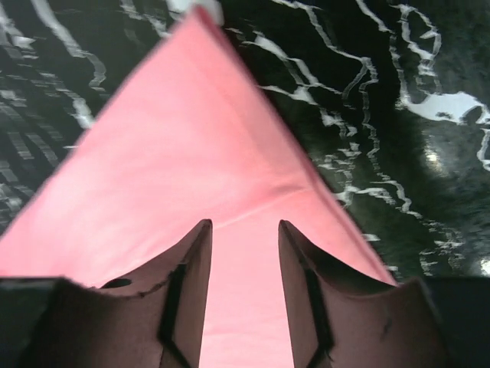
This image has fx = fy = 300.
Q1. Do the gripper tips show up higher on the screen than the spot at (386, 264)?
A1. Yes.

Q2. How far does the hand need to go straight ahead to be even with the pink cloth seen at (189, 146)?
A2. Around 2.9 inches to go.

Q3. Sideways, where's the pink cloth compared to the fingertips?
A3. 1.5 inches left to line up with the pink cloth.

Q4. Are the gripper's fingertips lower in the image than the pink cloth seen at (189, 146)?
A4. Yes.

